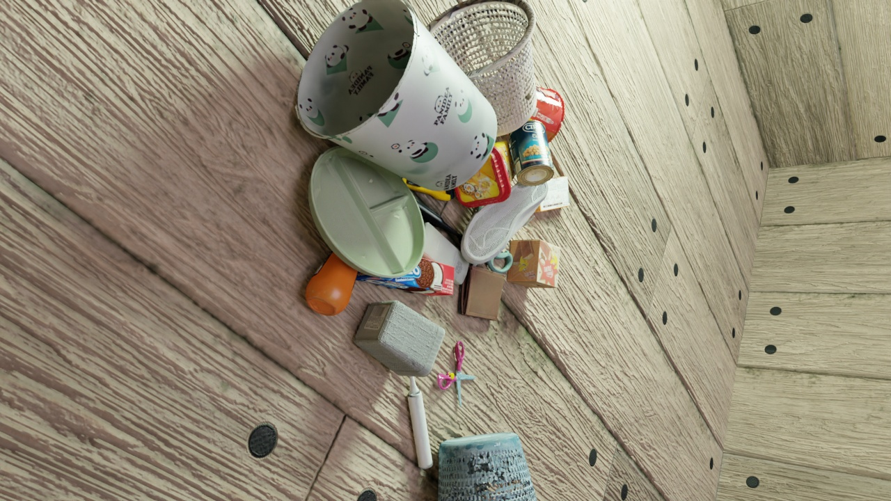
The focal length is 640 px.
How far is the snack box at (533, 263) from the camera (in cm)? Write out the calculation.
Edges: (507, 272), (558, 272)
Physical size: about 11.3 cm
Size in the image = 558 - 507 = 51 px
Depth = focal length * physical size / size in the image = 640 * 11.3 / 51 = 141.8 cm
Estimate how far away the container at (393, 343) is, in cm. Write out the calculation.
Edges: (362, 315), (435, 360)
Physical size: about 14.1 cm
Size in the image = sqrt((435 - 362)^2 + (360 - 315)^2) = 86 px
Depth = focal length * physical size / size in the image = 640 * 14.1 / 86 = 104.9 cm
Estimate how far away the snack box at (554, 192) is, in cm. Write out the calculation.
Edges: (553, 177), (553, 209)
Physical size: about 7.7 cm
Size in the image = 209 - 177 = 32 px
Depth = focal length * physical size / size in the image = 640 * 7.7 / 32 = 154.0 cm
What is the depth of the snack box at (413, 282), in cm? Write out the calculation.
Edges: (357, 275), (453, 289)
Physical size: about 16.8 cm
Size in the image = sqrt((453 - 357)^2 + (289 - 275)^2) = 97 px
Depth = focal length * physical size / size in the image = 640 * 16.8 / 97 = 110.8 cm
